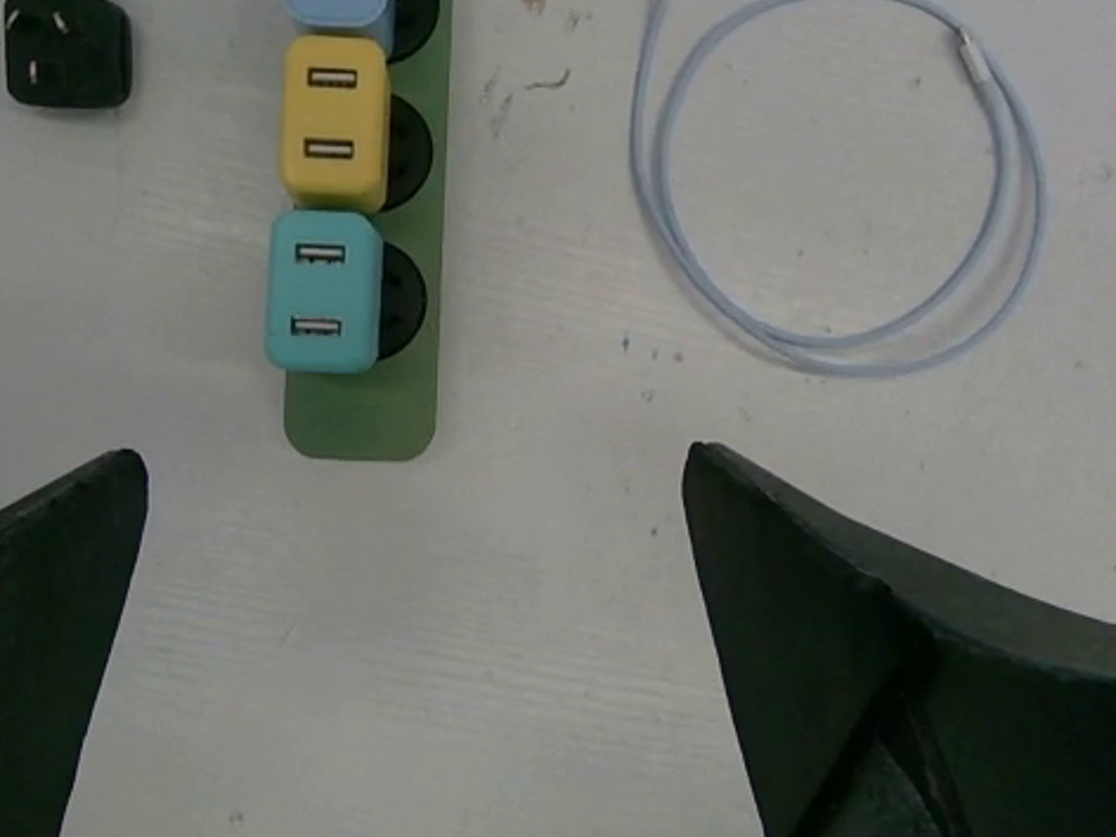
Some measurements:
**Question:** Cropping away the upper part of the picture bit by bit, which of the yellow plug near (334,74) or the green power strip is the last to remain?
**Answer:** the green power strip

**Question:** Starting a slow downward pan at the top of the picture, which would a viewer see before the other: the green power strip or the light blue plug near (327,251)?
**Answer:** the light blue plug

